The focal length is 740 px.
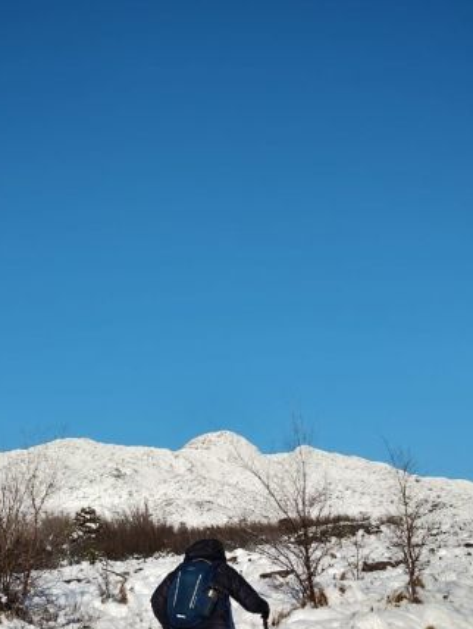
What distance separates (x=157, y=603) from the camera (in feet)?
23.1

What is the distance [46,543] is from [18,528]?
1065 millimetres

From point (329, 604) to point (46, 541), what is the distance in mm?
5522

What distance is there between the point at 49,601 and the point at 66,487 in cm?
6033

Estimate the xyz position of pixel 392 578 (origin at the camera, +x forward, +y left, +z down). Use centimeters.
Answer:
(1759, -375, 639)

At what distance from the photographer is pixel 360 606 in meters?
12.9

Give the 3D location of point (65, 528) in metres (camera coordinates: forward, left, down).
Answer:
(16.38, 3.89, 4.91)

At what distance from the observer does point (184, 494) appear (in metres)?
70.8

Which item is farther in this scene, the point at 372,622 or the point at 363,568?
the point at 363,568

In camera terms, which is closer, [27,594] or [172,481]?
[27,594]

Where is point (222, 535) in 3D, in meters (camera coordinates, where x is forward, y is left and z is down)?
(28.13, 0.55, 8.64)

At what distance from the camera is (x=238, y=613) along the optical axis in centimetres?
1232

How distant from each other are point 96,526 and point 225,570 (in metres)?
26.5

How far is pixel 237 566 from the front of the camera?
834 inches

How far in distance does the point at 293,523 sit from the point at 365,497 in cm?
6213

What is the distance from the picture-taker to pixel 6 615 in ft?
39.7

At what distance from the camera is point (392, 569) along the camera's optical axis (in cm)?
2069

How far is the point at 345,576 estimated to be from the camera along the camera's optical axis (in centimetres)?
1802

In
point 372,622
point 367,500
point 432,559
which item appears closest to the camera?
point 372,622

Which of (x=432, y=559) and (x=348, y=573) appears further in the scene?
(x=432, y=559)

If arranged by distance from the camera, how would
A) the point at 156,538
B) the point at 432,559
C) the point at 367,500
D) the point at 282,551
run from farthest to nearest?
1. the point at 367,500
2. the point at 156,538
3. the point at 432,559
4. the point at 282,551

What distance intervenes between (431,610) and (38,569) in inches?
291

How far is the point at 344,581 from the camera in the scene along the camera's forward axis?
16365 millimetres
